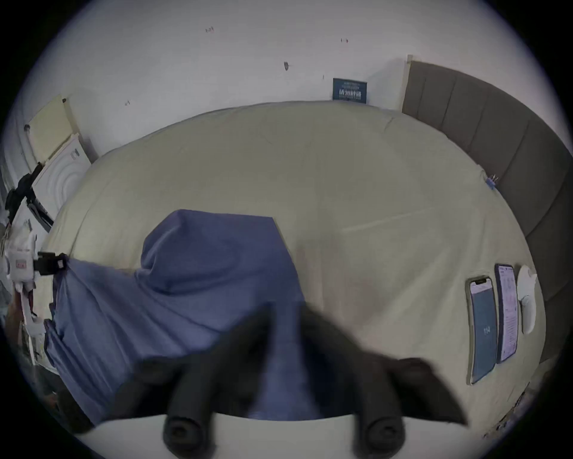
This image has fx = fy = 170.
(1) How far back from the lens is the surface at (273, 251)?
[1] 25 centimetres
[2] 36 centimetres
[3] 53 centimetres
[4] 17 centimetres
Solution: 4
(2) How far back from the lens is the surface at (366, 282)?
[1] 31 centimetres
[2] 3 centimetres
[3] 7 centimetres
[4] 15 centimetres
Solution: 4
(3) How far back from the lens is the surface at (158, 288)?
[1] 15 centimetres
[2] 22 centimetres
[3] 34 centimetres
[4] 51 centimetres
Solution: 1
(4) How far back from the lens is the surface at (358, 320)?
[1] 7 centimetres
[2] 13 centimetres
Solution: 2
